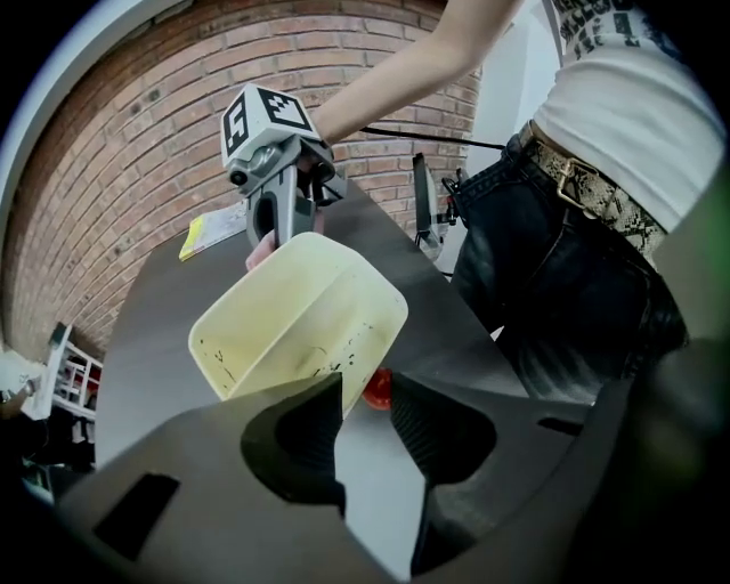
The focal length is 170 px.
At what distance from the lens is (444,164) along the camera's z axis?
59.6 centimetres

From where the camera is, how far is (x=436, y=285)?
0.243 meters

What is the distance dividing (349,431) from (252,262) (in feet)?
0.604

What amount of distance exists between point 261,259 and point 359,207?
1.062ft

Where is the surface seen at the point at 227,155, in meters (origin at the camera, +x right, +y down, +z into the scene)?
(-0.146, -0.140, 0.124)

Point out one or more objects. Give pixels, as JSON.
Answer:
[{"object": "box", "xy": [290, 332]}]

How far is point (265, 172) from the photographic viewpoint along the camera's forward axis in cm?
13.7

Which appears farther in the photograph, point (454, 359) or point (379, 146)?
point (379, 146)

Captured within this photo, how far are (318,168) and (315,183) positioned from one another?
0.062 feet

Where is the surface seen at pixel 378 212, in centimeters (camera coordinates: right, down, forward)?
(2.7, -17.4, 37.4)

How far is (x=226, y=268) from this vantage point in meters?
0.284

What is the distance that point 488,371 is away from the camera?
0.166 metres

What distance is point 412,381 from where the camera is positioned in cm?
8.2

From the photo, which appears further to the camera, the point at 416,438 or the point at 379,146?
the point at 379,146

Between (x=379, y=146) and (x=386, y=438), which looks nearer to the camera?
(x=386, y=438)

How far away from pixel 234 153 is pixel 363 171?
51.3 cm

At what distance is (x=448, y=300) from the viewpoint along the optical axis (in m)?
0.227

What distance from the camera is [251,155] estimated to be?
0.414 ft
